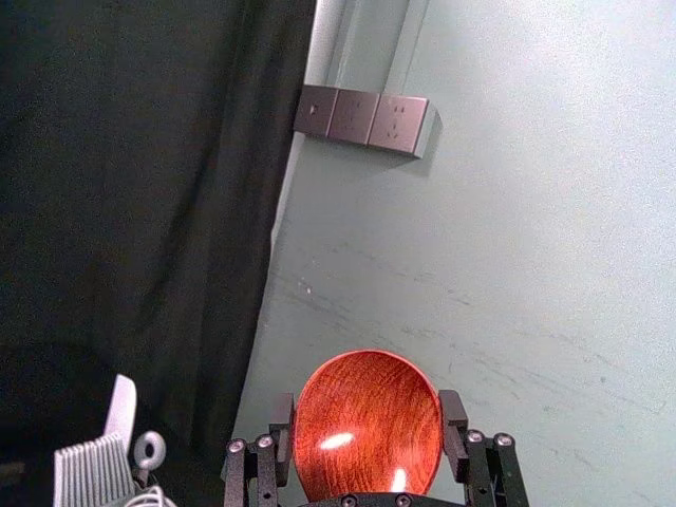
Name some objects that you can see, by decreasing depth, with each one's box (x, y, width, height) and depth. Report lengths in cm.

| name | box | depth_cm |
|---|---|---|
| black curtain | [0, 0, 315, 471] | 70.2 |
| wall power socket | [294, 86, 142, 72] | 67.1 |

